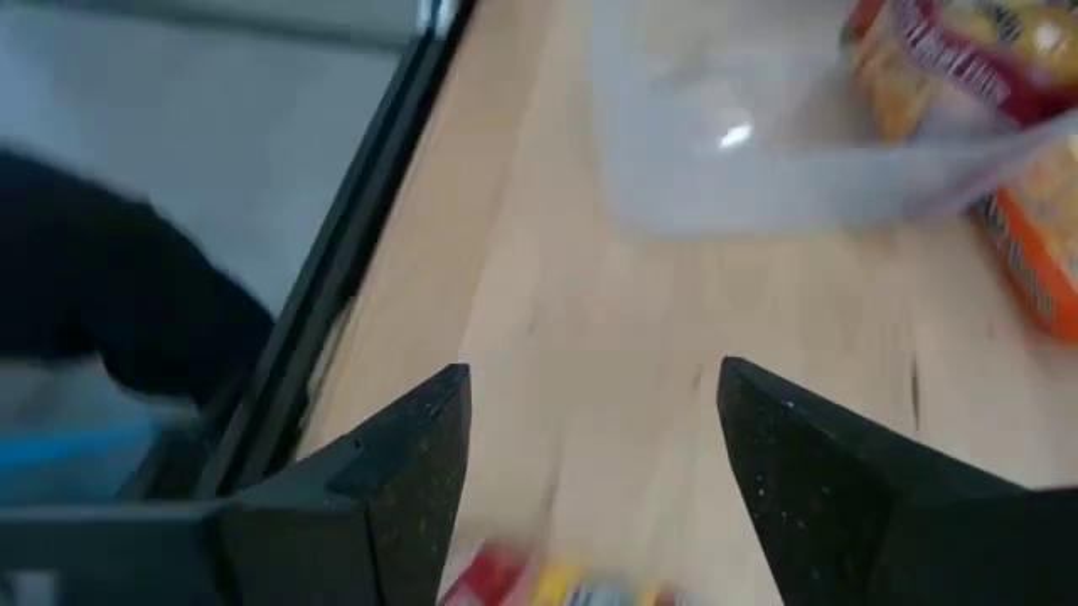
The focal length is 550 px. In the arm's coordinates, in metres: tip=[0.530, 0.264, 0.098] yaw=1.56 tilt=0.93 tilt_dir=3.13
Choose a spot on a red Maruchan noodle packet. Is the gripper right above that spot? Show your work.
Red Maruchan noodle packet: pixel (964, 64)
Spot straight below the gripper: (568, 506)
Error right in the image ~ 0.158 m
Error up in the image ~ 0.155 m
Image right, in the arm's axes = (cos(yaw), sin(yaw)) = (cos(1.56), sin(1.56)) = (0.011, 1.000)
Image up, in the arm's axes = (-sin(yaw), cos(yaw)) = (-1.000, 0.011)
Move = error right * image right + error up * image up = 0.158 * (0.011, 1.000) + 0.155 * (-1.000, 0.011) = (-0.153, 0.160) m
Goal = tip + move = (0.530, 0.264) + (-0.153, 0.160) = (0.377, 0.424) m
Distance to move = sqrt((-0.153)**2 + 0.160**2) = 0.221 m
Lined up (within 0.02 m)? 0.221 >= 0.02, so no
